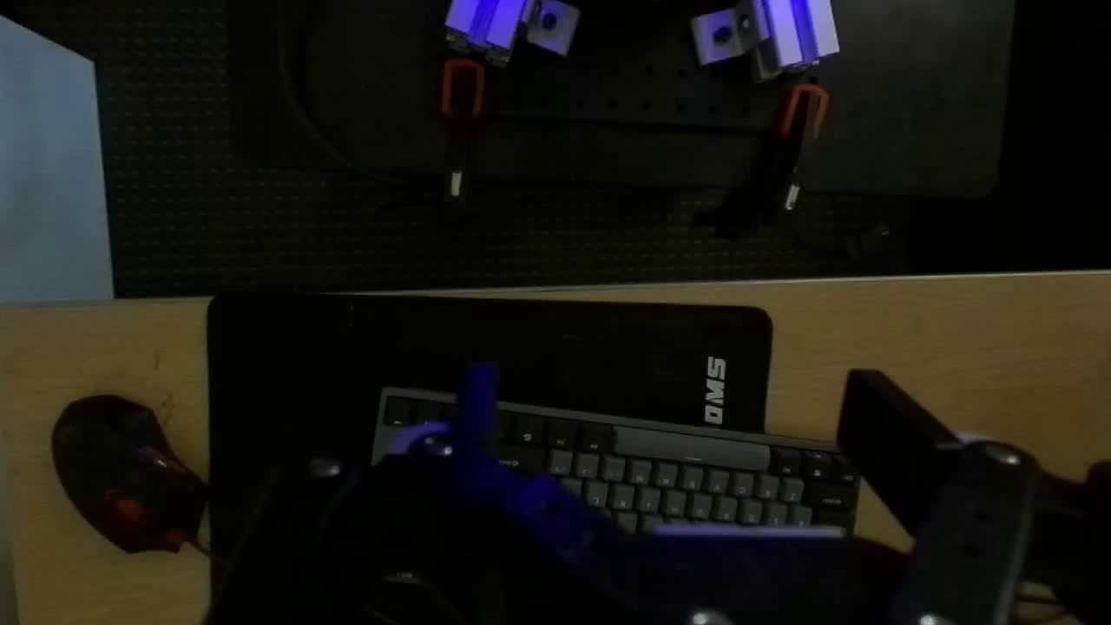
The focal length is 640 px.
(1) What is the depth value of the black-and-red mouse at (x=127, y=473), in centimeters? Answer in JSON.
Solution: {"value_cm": 40.9}
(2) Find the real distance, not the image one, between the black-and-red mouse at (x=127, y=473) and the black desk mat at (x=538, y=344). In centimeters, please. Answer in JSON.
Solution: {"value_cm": 27.9}
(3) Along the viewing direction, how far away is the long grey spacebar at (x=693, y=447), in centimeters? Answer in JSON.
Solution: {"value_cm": 45.2}
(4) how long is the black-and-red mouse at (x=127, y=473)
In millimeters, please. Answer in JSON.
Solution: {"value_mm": 118}
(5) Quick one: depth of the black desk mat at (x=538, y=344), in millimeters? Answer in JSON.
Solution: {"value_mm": 456}
